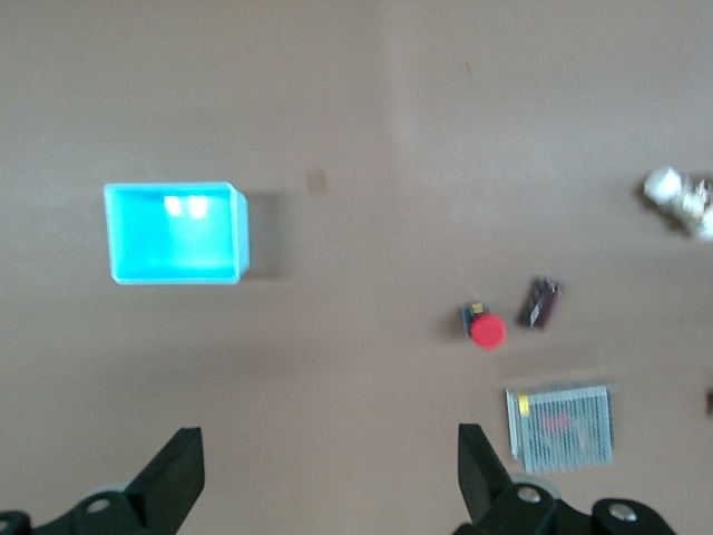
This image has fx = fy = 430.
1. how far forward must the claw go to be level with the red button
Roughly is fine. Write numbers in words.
three hundred sixteen millimetres
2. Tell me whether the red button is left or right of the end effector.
right
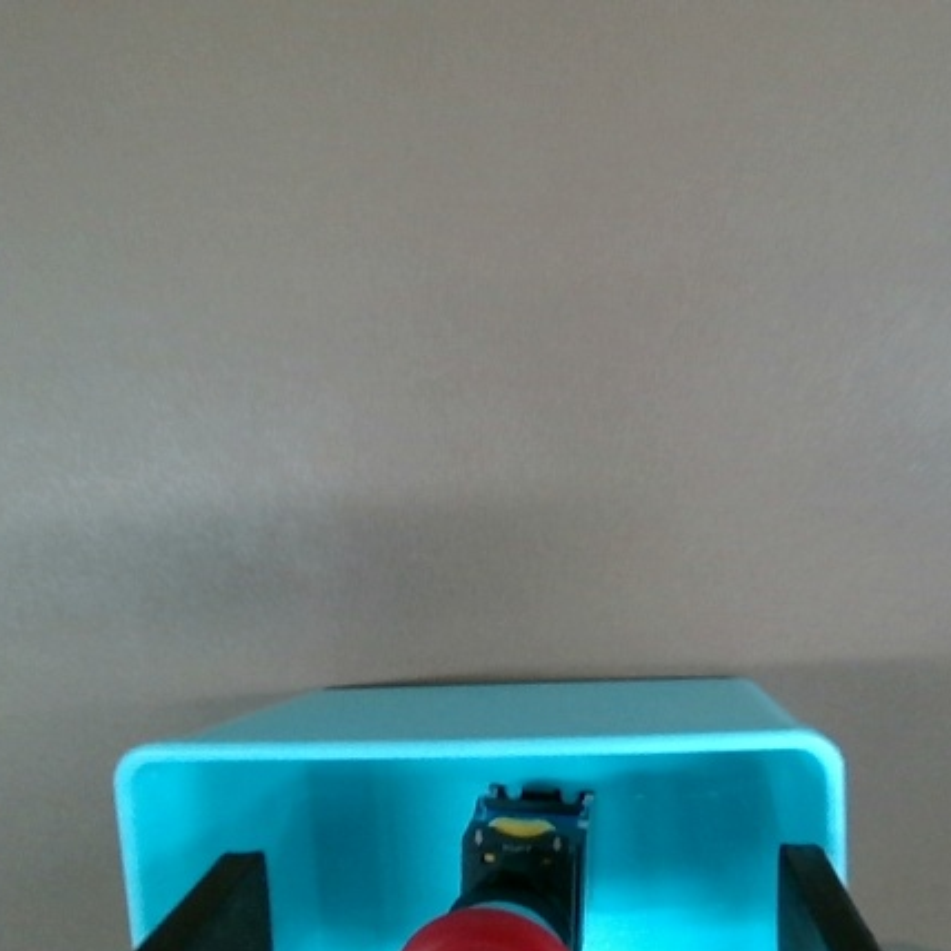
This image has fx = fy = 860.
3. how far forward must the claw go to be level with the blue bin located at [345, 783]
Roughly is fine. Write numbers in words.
seventy-six millimetres
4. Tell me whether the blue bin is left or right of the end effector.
left
